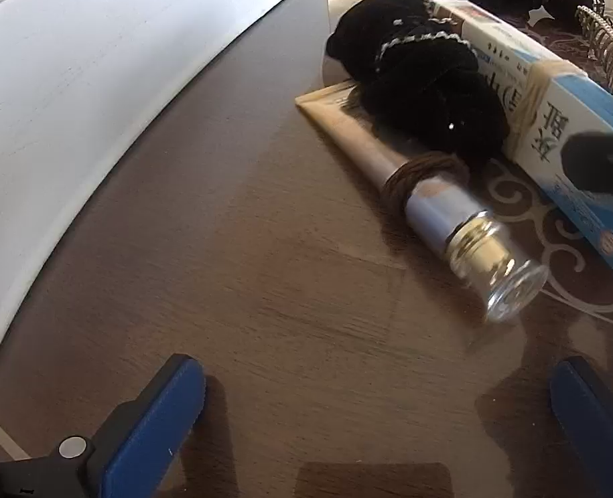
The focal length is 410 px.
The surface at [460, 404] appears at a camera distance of 0.11 metres.
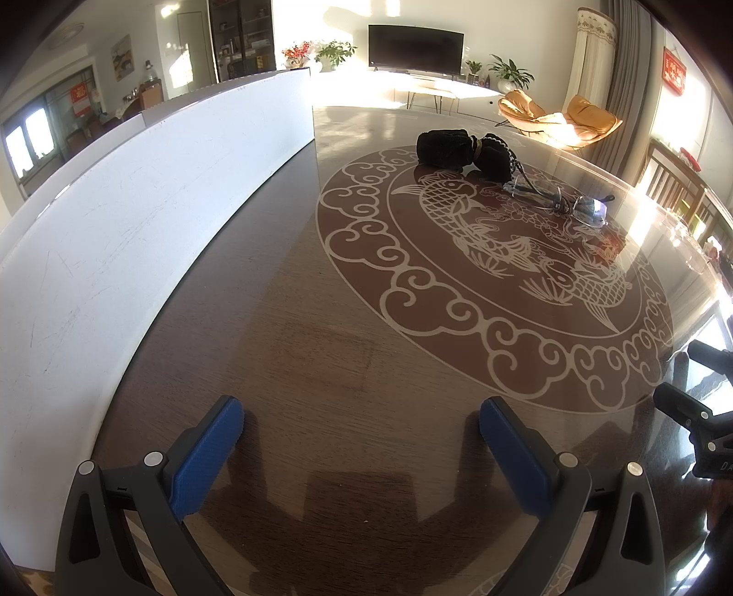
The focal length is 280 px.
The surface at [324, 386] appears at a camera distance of 0.12 metres.
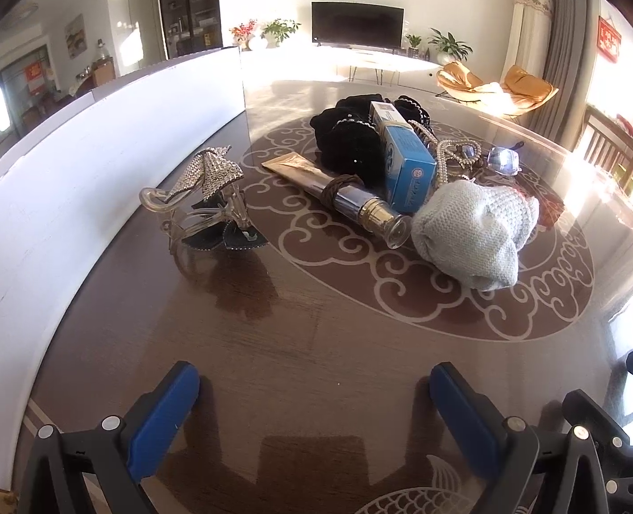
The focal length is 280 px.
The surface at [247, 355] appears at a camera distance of 0.12 metres.
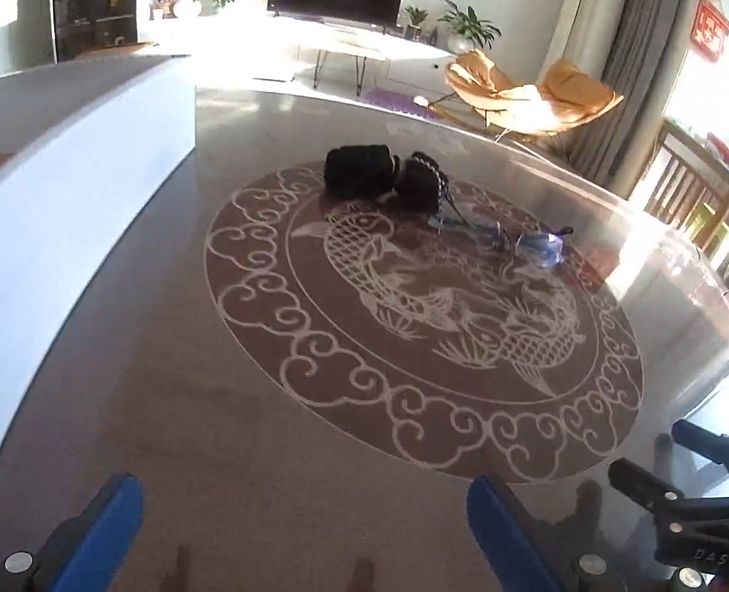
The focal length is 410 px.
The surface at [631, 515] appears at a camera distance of 0.19 metres.
